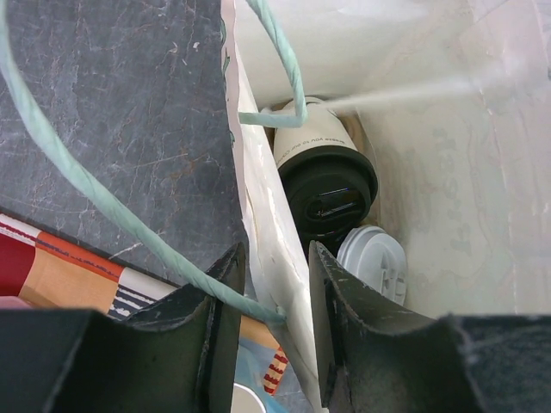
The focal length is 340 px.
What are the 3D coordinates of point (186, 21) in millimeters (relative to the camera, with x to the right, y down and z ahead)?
(-106, -210, 376)

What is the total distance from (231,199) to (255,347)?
16.4 centimetres

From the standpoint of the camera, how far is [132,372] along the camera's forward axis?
0.043 metres

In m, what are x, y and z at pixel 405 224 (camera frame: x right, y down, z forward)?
(0.104, 0.014, 0.281)

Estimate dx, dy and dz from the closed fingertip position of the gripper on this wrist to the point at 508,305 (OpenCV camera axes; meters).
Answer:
(0.125, 0.034, 0.031)

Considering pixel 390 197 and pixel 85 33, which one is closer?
pixel 390 197

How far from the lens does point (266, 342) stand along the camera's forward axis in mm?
366

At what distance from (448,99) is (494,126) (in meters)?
0.035

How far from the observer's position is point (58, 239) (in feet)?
1.135

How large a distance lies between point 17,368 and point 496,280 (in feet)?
0.709

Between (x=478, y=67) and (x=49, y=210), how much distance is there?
1.326 ft

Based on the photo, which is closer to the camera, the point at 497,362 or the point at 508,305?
the point at 497,362

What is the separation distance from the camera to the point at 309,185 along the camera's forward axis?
9.62 inches

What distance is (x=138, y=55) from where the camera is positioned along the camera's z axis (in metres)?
0.370

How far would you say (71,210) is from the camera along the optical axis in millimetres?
362

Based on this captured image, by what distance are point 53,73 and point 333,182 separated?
1.093 feet

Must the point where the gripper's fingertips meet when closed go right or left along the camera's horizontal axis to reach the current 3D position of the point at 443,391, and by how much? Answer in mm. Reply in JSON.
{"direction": "right", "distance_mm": 19}

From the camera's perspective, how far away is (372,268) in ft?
0.858

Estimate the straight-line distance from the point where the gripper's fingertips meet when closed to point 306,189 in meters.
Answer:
0.104

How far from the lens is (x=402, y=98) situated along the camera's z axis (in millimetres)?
237

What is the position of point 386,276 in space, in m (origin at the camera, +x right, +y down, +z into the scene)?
(0.085, 0.055, 0.270)

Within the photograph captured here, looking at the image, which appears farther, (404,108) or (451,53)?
(404,108)

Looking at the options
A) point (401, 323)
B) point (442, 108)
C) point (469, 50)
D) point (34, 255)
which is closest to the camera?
point (401, 323)

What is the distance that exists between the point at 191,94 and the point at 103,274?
0.709 ft

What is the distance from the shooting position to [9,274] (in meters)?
0.351

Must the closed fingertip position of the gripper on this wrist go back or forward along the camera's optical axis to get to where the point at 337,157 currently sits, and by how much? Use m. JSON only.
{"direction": "forward", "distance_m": 0.096}

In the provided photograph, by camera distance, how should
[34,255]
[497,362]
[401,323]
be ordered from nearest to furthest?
[497,362]
[401,323]
[34,255]
